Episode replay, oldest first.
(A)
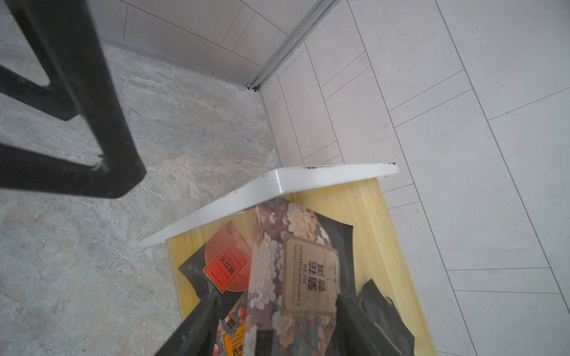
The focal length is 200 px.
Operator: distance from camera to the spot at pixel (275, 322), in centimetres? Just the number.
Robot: 8.6
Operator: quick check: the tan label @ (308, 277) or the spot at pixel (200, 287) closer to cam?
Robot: tan label @ (308, 277)
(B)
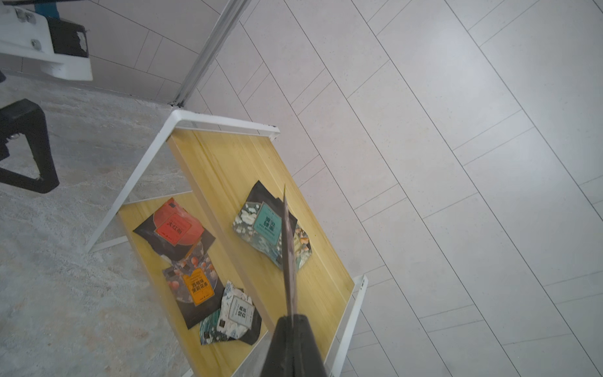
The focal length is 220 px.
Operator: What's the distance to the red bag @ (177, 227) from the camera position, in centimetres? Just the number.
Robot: 36.2
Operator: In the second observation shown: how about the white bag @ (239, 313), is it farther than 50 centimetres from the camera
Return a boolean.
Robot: false
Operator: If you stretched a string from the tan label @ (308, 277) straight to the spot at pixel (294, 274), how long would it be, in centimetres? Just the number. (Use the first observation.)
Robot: 1.1
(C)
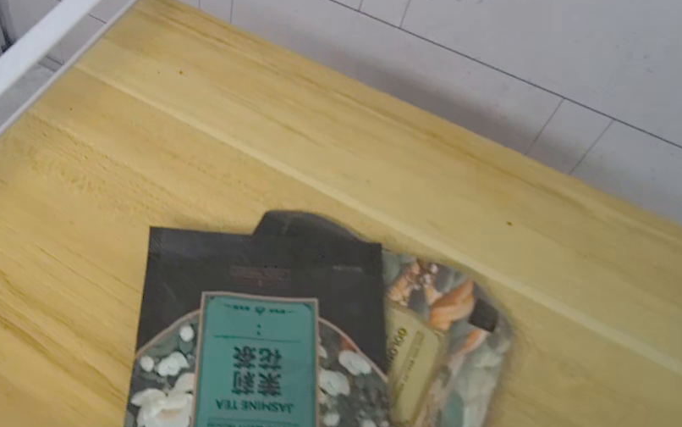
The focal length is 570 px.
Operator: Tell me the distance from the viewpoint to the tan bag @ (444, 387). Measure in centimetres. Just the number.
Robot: 18.7
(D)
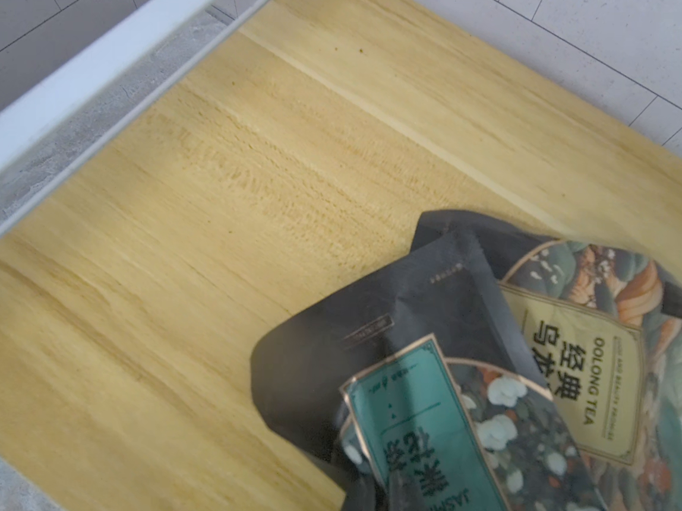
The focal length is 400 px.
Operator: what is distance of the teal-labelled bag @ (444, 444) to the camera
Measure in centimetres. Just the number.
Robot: 8.5
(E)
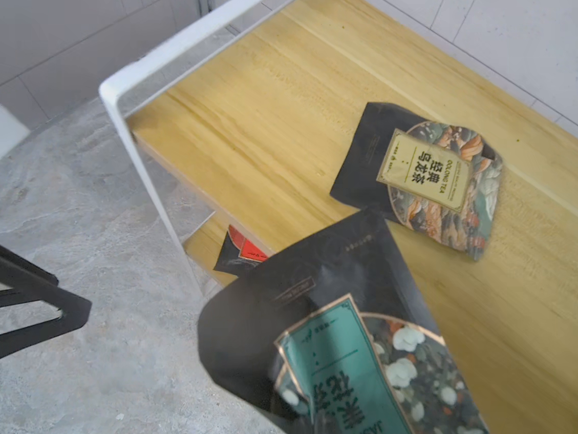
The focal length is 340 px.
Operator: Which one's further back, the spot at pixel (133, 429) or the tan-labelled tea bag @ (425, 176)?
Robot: spot at pixel (133, 429)
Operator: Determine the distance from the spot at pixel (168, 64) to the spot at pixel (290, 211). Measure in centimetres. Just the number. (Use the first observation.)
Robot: 56.7
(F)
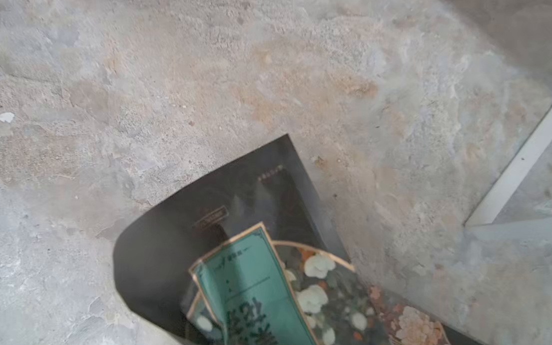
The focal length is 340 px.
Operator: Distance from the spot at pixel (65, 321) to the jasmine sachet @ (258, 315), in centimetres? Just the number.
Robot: 13.9
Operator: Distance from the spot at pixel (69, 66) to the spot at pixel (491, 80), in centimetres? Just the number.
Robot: 30.0
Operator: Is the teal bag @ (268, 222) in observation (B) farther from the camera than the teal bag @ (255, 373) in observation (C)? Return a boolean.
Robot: true
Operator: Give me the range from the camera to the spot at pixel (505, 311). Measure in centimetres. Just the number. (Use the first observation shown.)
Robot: 34.5
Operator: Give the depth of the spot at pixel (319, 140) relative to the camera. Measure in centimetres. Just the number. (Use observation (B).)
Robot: 61.7
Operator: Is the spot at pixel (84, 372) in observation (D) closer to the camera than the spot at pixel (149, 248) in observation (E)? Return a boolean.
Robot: true
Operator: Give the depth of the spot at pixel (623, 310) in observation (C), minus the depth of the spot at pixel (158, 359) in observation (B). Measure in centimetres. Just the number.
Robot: -15.4
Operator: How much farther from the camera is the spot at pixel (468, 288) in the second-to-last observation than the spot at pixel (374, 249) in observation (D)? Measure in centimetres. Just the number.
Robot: 4.8
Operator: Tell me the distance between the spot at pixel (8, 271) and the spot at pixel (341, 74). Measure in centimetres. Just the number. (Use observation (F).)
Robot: 24.2
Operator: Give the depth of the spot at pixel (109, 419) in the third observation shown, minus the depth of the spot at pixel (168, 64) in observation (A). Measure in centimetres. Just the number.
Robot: -34.5
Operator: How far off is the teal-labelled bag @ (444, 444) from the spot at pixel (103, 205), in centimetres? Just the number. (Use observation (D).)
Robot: 11.4
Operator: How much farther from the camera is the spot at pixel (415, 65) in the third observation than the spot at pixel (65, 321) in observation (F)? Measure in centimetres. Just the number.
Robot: 37.2
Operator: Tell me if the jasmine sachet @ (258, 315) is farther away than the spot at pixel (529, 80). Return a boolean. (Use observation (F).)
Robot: false
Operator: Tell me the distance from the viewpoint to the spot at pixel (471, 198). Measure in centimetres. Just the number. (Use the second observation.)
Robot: 48.3
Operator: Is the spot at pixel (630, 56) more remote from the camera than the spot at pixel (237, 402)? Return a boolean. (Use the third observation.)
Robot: true
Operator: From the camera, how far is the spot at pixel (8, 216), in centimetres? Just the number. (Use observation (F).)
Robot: 18.0
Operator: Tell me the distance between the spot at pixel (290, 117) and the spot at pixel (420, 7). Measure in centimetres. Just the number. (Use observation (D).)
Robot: 7.5
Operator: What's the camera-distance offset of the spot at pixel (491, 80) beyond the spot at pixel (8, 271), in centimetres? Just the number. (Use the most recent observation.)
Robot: 9.6
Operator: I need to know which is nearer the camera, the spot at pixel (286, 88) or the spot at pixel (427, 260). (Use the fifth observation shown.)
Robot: spot at pixel (427, 260)
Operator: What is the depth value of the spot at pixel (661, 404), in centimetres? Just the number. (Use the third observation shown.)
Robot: 20.5
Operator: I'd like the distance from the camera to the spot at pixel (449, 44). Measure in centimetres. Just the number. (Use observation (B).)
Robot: 46.8
